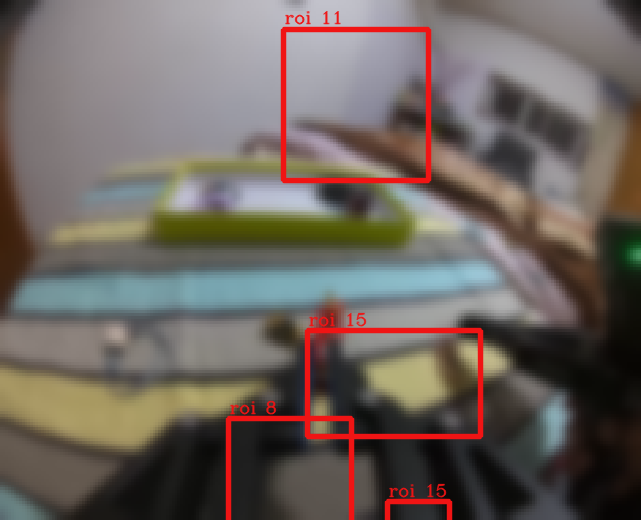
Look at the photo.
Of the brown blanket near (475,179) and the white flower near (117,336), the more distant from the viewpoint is the brown blanket.
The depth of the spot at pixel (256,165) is 35.8 cm.
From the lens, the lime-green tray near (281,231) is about 25.8 cm away.
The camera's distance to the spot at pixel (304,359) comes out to 10.1 cm.
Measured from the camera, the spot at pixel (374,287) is 24.2 cm away.
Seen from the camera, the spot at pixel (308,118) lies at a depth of 160.0 cm.
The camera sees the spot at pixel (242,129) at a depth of 130.8 cm.
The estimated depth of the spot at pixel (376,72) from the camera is 174.0 cm.
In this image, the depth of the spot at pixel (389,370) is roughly 17.3 cm.
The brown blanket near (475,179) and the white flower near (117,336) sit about 102.7 cm from each other.
